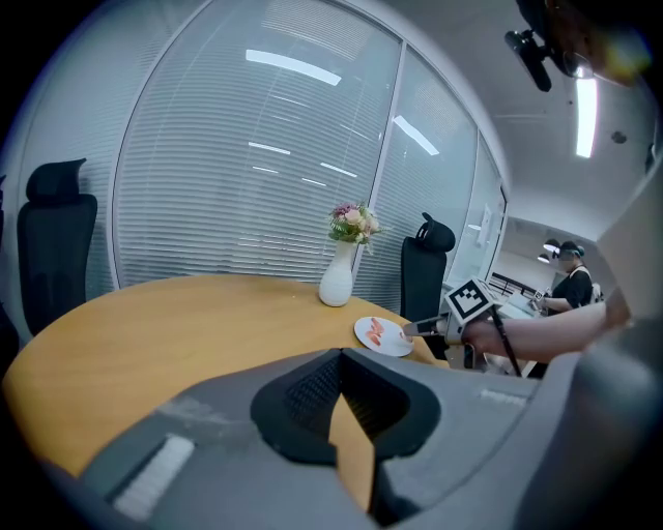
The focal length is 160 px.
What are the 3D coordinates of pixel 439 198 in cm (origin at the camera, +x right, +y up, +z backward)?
(71.2, 46.9, -88.4)

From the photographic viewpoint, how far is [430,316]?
0.825m

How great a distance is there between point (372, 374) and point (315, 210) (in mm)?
617

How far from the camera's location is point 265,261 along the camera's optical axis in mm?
591

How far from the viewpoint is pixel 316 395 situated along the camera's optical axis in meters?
0.073

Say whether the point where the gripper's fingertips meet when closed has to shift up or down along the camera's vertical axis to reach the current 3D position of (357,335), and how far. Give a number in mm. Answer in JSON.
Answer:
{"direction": "down", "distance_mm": 104}

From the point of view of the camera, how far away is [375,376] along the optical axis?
0.071 metres

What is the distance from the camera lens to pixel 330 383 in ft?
0.285

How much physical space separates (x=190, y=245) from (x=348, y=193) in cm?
66.5

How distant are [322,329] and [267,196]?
490 millimetres

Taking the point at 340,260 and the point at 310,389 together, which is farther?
the point at 340,260

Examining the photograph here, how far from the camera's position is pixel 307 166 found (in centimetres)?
53.6

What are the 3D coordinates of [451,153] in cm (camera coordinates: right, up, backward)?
(83.6, 81.6, -81.0)

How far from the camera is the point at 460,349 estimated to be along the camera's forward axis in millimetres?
208

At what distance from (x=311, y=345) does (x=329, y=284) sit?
19.5 centimetres

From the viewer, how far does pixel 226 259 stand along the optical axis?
20.58 inches

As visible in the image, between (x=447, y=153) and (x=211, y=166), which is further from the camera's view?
(x=447, y=153)

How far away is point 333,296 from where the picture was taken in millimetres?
455

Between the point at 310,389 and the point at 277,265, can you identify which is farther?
the point at 277,265

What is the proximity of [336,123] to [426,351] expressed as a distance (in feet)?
2.813

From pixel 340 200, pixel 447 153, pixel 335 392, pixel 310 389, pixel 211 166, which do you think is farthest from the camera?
pixel 447 153

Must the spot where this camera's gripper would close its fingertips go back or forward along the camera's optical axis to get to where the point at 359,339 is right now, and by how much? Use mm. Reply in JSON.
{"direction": "forward", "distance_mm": 220}

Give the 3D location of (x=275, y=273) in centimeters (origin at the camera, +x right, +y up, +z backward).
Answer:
(-24.2, -2.5, -62.1)

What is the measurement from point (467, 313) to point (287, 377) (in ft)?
0.913

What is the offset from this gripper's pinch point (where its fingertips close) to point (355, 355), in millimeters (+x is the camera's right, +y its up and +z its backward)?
(6, -4, 16)

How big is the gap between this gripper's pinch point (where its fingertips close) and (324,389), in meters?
0.038

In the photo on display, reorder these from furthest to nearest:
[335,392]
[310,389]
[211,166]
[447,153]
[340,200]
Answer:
[447,153] > [340,200] > [211,166] > [335,392] > [310,389]
